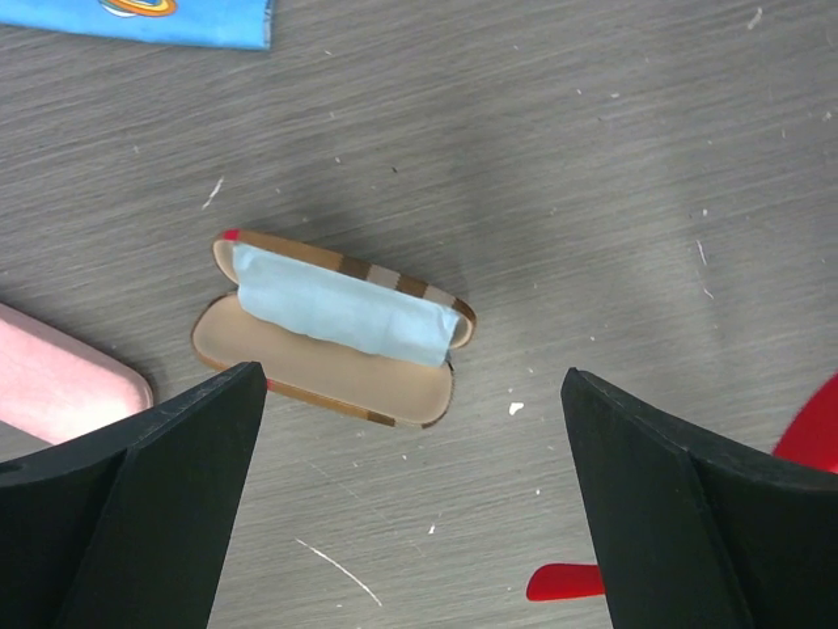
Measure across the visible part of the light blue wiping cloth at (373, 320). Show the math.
Real size ≈ 13.6 cm
Endpoints: (239, 278), (449, 344)
Size in the image = √((449 - 239)² + (344 - 278)²) = 220 px
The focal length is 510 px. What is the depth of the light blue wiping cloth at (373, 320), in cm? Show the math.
Distance from the camera = focal length × real size / size in the image = 510 × 13.6 / 220 = 31.5 cm
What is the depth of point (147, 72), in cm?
31.5
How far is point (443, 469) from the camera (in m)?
0.353
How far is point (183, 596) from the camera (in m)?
0.099
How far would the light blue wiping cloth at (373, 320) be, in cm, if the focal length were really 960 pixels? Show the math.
Distance from the camera = focal length × real size / size in the image = 960 × 13.6 / 220 = 59.3 cm
